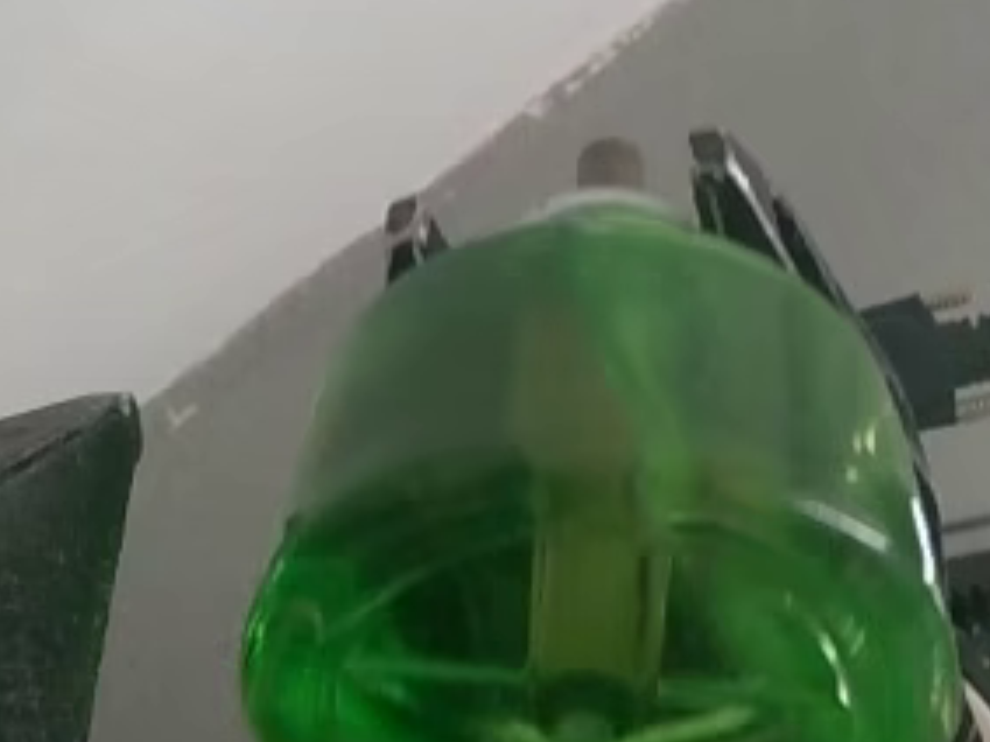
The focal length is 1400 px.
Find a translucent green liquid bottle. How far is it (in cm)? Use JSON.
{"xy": [599, 638], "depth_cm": 8.6}
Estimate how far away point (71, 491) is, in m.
0.092
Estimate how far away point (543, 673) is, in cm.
8.7
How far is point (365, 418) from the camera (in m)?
0.098
